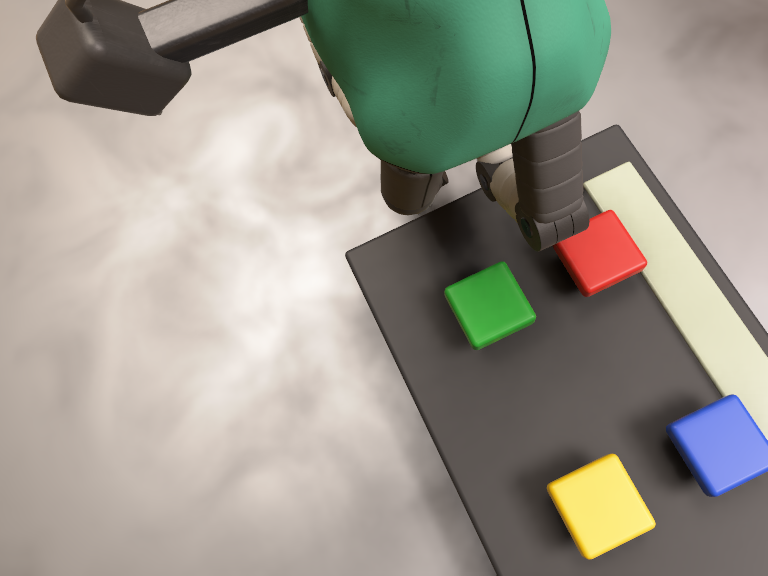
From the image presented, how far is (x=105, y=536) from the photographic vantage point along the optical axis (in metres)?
0.258

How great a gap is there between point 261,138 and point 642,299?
0.633ft

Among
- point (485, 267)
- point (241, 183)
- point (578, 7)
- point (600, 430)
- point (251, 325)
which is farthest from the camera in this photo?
point (241, 183)

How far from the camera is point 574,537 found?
0.665 feet

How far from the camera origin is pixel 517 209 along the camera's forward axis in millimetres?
205

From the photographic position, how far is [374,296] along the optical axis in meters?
0.252

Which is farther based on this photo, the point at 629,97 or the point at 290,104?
the point at 290,104

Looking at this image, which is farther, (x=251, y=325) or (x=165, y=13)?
(x=251, y=325)

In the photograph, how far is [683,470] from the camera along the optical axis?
0.219 m

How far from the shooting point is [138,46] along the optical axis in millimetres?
129

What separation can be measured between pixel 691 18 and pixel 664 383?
7.46 inches

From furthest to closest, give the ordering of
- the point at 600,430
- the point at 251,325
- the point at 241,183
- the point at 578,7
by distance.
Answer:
the point at 241,183, the point at 251,325, the point at 600,430, the point at 578,7

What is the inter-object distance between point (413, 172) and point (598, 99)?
17.8 cm

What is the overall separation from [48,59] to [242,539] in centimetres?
19.3

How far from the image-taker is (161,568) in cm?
25.1

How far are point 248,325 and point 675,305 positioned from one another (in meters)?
0.178

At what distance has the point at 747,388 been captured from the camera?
0.730ft

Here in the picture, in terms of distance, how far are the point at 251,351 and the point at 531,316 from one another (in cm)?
12.4

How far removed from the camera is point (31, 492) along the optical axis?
267 millimetres

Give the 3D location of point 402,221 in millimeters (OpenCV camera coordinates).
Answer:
(9, -31, 287)

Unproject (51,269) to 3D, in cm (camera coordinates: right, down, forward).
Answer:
(-16.1, -0.9, 30.0)

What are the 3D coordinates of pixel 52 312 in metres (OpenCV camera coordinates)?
(-0.157, 0.012, 0.293)
